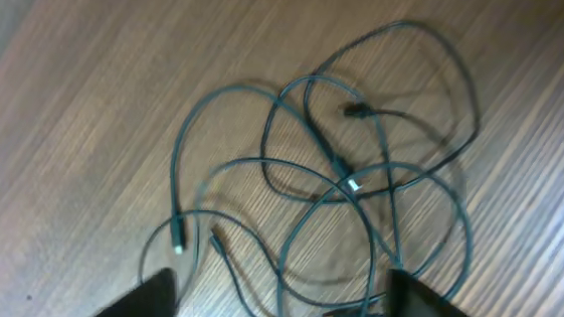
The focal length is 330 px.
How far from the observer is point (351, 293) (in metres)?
0.26

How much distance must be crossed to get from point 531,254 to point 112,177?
0.37 meters

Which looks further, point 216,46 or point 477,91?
point 216,46

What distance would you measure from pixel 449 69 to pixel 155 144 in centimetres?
27.1

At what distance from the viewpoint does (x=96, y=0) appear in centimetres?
36.6

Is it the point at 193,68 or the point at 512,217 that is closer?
the point at 512,217

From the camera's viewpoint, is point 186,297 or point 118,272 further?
point 118,272

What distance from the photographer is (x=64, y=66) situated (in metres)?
0.37

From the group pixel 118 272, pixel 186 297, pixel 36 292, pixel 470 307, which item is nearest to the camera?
pixel 470 307

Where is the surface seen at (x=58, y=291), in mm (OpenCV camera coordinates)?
(-227, 135, 329)

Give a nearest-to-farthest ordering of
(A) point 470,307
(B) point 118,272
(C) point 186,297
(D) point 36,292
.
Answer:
1. (A) point 470,307
2. (C) point 186,297
3. (B) point 118,272
4. (D) point 36,292

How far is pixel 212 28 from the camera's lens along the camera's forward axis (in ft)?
1.05

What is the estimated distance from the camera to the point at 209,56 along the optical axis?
0.32m

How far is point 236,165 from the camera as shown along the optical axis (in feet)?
0.97

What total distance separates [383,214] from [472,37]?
0.16 m

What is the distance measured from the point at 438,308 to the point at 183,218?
266 millimetres

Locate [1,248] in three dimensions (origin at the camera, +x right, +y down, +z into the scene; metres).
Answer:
(-0.307, 0.098, 0.356)

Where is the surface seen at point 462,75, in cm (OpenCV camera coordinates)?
(14.2, -6.5, 25.4)

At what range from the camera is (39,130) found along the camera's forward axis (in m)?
0.36

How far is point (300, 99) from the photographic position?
0.943 feet

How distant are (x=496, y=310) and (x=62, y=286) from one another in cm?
39.0

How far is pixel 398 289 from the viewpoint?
0.09 meters

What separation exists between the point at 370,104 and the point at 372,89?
0.01 meters
